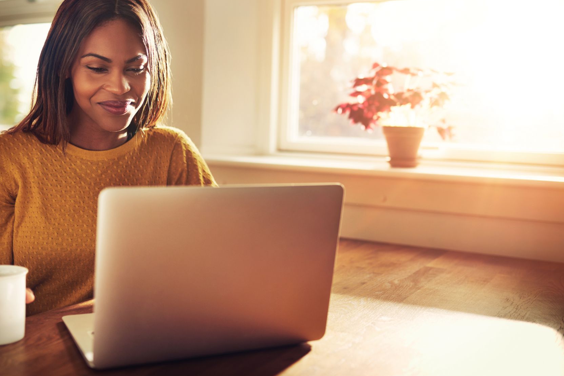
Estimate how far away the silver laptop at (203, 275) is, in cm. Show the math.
Edge pixels: (63, 318), (327, 312)
Actual size: about 31.7 cm
Apparent size = sqrt((327 - 63)^2 + (318 - 312)^2) = 264 px
Focal length: about 580 px
Depth = focal length * actual size / apparent size = 580 * 31.7 / 264 = 69.6 cm
